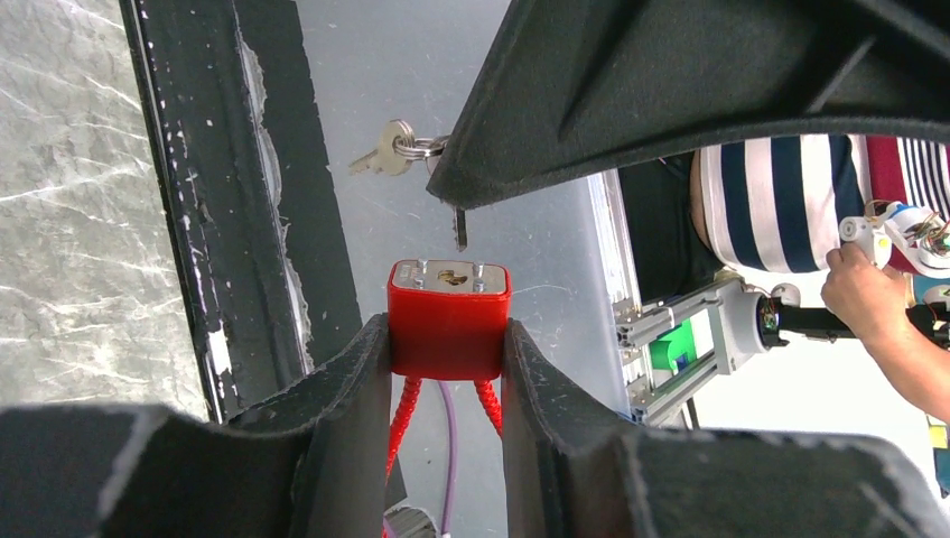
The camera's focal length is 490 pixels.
To put the striped shirt at (786, 184) at the image centre by sliding the object itself, should it move left or right? Left.
If the photo were flipped upside down, which of the red padlock at (449, 296) or the key at (384, 161) would end up nearer the top edge? The red padlock.
Suppose the image is mirrored top-to-bottom; is the key at (384, 161) then positioned higher in it than the red padlock at (449, 296)? No.
